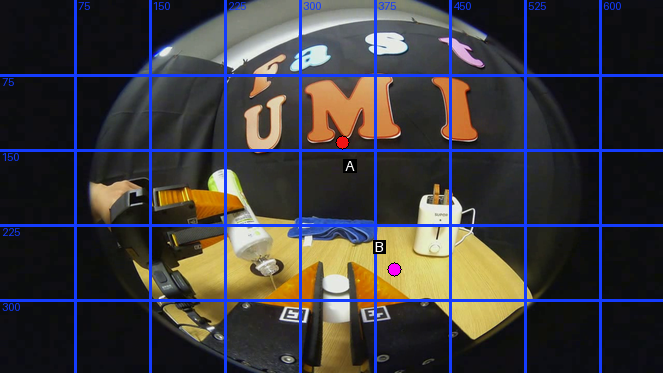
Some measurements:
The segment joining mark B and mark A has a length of nineteen inches.
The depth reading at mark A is twenty-two inches.
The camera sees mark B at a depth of thirteen inches.
